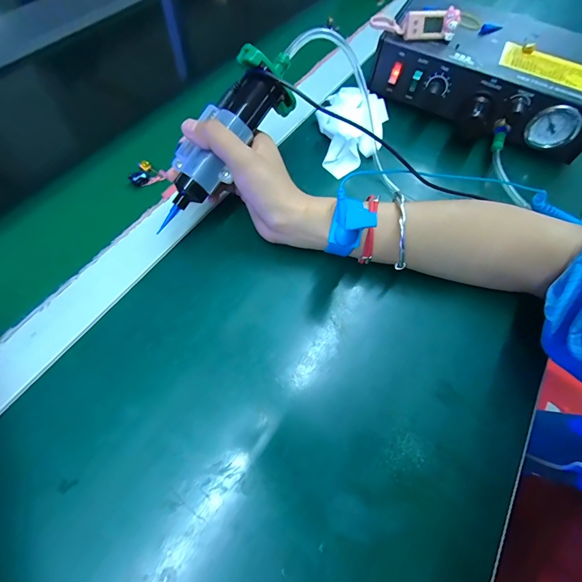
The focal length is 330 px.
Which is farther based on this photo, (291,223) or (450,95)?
(450,95)

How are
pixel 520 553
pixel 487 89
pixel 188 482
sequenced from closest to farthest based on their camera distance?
1. pixel 188 482
2. pixel 520 553
3. pixel 487 89

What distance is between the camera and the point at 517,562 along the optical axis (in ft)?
0.75

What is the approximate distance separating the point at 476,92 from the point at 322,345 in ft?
1.01

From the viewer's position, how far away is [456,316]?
0.27m

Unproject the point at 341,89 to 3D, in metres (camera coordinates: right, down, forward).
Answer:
(0.057, -0.231, 0.378)

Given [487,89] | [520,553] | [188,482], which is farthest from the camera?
[487,89]

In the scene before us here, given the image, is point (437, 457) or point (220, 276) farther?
point (220, 276)

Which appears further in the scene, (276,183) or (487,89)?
(487,89)

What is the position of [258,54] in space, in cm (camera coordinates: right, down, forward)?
(-2.2, -16.2, 22.6)

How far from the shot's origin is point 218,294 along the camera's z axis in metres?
0.26

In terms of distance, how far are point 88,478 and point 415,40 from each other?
0.47m

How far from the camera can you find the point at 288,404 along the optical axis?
0.22 metres

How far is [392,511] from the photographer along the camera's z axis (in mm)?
198

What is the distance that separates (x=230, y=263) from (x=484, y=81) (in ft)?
1.03

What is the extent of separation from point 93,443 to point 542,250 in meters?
0.33

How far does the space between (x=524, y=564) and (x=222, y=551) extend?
0.652ft

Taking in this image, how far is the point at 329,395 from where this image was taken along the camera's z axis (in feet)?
0.75

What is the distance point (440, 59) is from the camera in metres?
0.33

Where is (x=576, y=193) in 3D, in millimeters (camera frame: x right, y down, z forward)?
(348, -119, 402)

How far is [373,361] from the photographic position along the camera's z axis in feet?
0.80

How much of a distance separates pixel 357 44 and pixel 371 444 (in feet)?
1.31

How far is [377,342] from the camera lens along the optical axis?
249 millimetres
